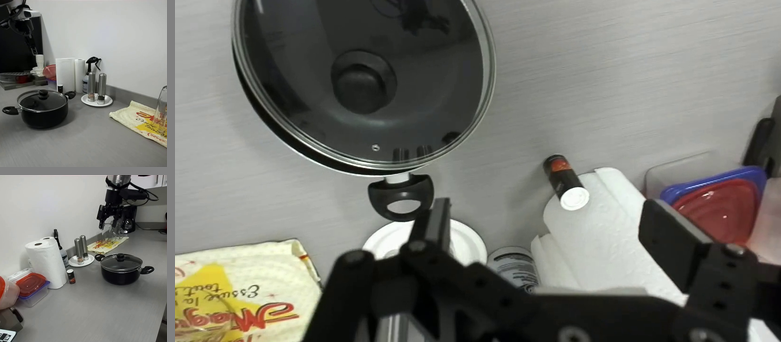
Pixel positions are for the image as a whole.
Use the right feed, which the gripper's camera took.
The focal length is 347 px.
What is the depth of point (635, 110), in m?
0.522
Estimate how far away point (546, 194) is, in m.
0.595
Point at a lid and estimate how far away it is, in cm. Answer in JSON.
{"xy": [430, 104], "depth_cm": 44.8}
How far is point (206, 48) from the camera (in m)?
0.413
